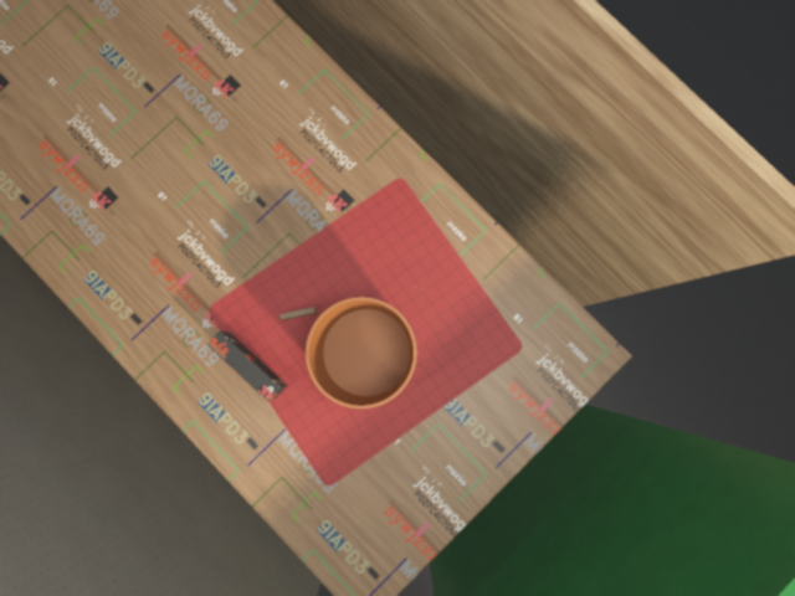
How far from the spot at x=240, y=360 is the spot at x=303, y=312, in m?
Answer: 0.12 m
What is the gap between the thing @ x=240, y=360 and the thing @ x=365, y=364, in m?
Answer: 0.06 m
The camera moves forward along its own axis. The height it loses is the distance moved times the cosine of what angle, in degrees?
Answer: 5 deg
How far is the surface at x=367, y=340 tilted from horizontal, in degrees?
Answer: 0 deg
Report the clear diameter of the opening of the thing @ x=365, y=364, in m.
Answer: 0.15 m
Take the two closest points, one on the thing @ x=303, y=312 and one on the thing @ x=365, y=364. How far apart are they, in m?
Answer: 0.03 m
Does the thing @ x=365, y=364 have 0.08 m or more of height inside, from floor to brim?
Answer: yes
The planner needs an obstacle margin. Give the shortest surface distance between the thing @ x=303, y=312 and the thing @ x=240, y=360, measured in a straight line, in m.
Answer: 0.07 m
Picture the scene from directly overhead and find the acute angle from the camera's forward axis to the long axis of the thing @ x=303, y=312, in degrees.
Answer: 80 deg
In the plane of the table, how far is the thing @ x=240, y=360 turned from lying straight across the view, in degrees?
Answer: 42 deg
